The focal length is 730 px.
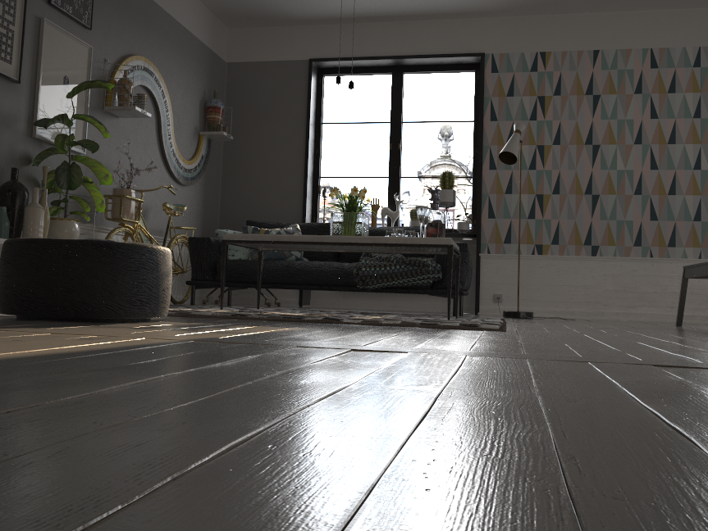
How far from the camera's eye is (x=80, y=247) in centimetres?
294

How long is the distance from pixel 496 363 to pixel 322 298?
19.8 feet

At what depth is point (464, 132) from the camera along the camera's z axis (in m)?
38.2

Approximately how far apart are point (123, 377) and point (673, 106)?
6820mm

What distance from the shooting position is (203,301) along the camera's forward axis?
23.9 feet

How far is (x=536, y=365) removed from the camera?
177 cm

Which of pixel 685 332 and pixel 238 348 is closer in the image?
pixel 238 348

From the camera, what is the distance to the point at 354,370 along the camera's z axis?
1493mm

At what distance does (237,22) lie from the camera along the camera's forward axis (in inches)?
300

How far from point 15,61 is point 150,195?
77.3 inches

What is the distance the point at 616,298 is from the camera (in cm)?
689

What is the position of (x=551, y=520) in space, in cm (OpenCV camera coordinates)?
(14, 18, 52)

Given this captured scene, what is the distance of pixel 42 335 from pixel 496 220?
5557 millimetres

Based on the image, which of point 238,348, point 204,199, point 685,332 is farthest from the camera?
point 204,199

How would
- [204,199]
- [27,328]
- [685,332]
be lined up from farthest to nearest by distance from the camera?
[204,199] > [685,332] > [27,328]

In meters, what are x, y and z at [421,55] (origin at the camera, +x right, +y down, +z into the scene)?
(0.69, -2.16, 7.36)

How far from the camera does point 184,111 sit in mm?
6843

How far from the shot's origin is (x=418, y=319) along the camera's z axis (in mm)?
4242

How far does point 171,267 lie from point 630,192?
16.5ft

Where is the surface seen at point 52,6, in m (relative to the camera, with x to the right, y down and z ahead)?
(-2.02, -1.74, 4.79)

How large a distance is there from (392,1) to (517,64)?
1396mm

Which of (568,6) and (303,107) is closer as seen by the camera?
(568,6)

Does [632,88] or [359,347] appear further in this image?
[632,88]
